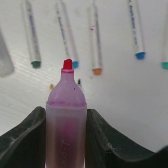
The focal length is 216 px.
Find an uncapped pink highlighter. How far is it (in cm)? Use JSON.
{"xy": [66, 138], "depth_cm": 11.5}
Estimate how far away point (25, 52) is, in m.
0.295
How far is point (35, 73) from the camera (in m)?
0.292
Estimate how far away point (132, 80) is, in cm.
28.3
